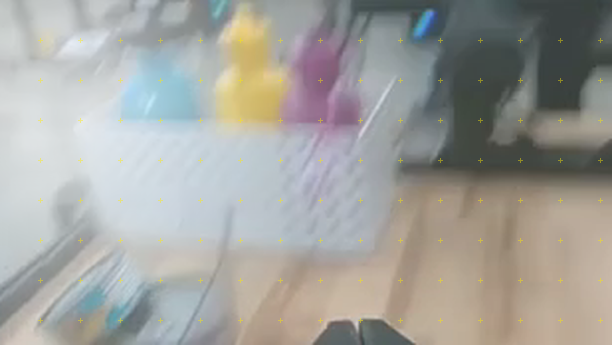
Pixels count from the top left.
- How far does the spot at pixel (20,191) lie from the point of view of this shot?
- The camera sees the spot at pixel (20,191) at a depth of 116.1 inches.
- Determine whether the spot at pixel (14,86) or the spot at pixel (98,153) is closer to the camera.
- In the depth comparison of the spot at pixel (14,86) and the spot at pixel (98,153), the closer one is the spot at pixel (98,153).
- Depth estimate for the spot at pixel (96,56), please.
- The camera sees the spot at pixel (96,56) at a depth of 190.1 inches.
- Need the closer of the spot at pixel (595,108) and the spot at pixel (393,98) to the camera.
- The spot at pixel (595,108) and the spot at pixel (393,98) differ in depth, and the closer of them is the spot at pixel (393,98).
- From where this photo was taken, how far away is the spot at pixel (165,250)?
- From the lens, the spot at pixel (165,250) is about 24.5 inches away.
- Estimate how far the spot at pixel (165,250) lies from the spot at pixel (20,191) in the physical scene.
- Measured in 3D, the distance from the spot at pixel (20,191) to the spot at pixel (165,250) is 102.7 inches.
